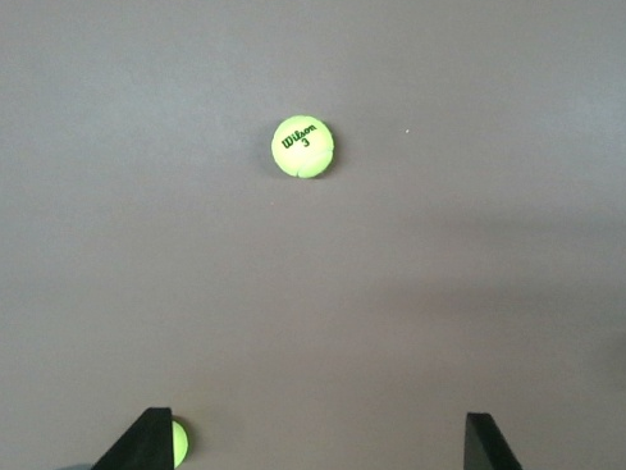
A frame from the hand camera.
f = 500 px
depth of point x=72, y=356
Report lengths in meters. ~0.661 m
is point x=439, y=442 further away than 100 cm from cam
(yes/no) No
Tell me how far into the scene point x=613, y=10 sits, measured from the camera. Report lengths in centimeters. ~54.5 cm
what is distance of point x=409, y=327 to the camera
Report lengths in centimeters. ~61.9 cm
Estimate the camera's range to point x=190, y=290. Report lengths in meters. ~0.635 m
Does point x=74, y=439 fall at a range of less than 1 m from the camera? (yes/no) Yes
